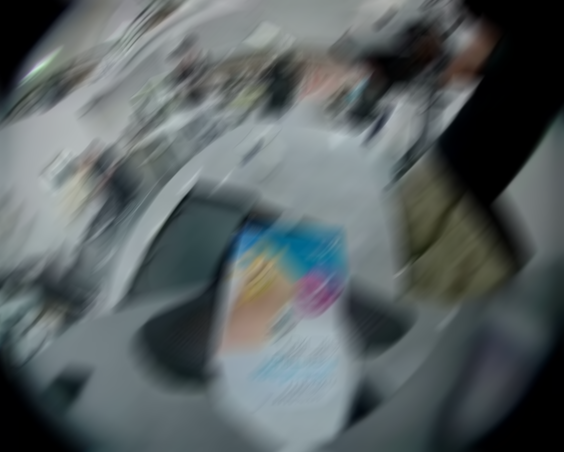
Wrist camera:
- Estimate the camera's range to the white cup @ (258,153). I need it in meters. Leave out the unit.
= 0.288
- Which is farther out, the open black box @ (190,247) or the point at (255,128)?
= point at (255,128)
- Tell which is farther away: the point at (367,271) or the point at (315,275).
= point at (367,271)
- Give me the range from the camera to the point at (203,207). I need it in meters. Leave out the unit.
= 0.213
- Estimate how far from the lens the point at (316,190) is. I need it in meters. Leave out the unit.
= 0.323
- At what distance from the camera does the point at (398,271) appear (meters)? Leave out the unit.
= 0.209
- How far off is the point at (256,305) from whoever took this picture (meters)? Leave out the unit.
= 0.077
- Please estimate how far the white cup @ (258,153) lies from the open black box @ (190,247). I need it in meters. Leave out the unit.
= 0.243
